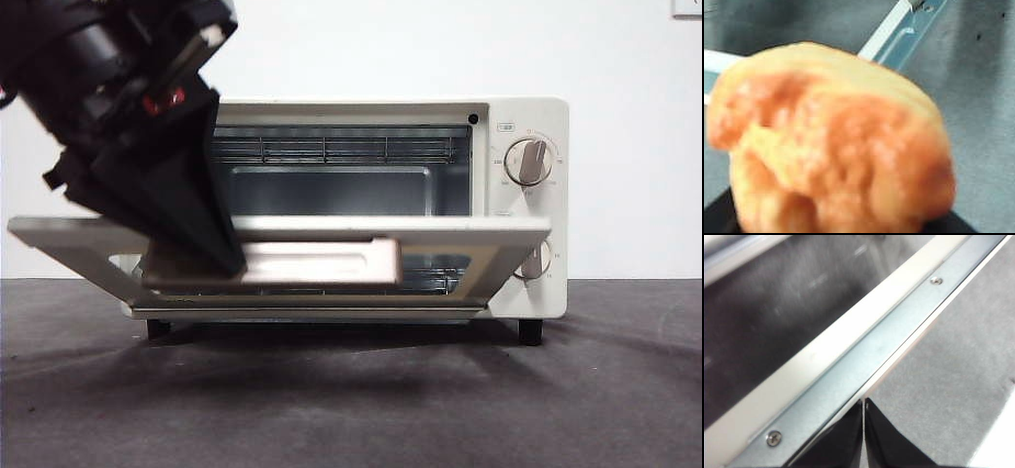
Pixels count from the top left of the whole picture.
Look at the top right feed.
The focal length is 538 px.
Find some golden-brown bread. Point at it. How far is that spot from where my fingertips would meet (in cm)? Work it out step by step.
Where the fingertips would meet: at (826, 187), depth ≈ 12.3 cm
Golden-brown bread: at (831, 173), depth ≈ 8.5 cm
Ahead = object depth - fingertip depth = 8.5 - 12.3 = -3.8 cm
Right of the fingertips ≈ 0.0 cm
Down from the fingertips ≈ -1.1 cm
Distance = sqrt(ahead^2 + right^2 + down^2) = sqrt((-3.8)^2 + 0.0^2 + (-1.1)^2) = 4.0 cm
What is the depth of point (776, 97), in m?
0.092
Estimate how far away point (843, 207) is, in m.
0.086
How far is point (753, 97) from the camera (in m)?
0.092
